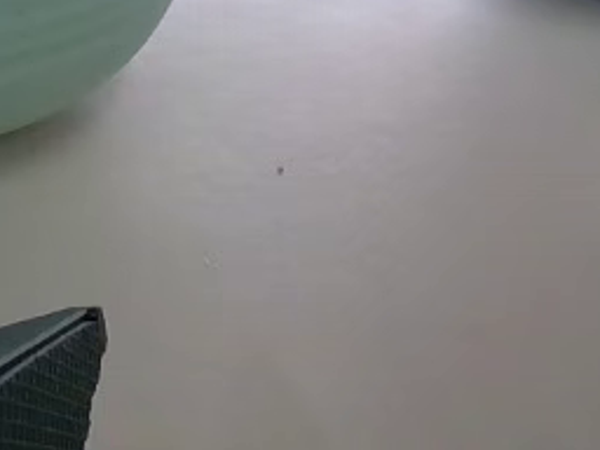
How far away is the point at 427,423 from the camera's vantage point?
0.493 feet

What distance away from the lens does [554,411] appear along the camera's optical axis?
153 mm

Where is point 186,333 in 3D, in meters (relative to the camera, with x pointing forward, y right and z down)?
(0.164, -0.020, 0.019)

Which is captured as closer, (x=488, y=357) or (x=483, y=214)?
(x=488, y=357)

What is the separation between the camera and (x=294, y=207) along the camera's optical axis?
0.643 ft

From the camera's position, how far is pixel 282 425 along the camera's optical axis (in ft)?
0.485

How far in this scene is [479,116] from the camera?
0.758 feet

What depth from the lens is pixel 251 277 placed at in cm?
17.7

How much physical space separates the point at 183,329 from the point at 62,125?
7.2cm

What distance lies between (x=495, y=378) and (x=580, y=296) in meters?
0.031

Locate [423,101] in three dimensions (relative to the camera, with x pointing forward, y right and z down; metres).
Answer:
(0.234, 0.031, -0.031)

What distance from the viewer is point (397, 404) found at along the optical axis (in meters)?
0.153

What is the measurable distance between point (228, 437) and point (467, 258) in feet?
0.217

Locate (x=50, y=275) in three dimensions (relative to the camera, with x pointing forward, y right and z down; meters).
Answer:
(0.173, -0.046, 0.009)

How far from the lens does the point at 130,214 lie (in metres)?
0.189

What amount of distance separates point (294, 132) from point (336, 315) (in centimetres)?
6.2

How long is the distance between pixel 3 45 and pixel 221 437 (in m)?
0.083

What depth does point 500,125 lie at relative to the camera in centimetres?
22.8

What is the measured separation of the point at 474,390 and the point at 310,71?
4.44 inches
